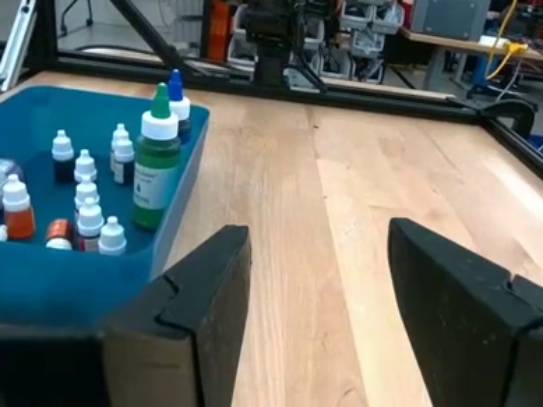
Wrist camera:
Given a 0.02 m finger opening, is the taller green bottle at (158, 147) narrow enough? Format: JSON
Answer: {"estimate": false}
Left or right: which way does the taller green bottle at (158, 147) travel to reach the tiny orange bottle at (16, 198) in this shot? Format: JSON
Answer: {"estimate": "left"}
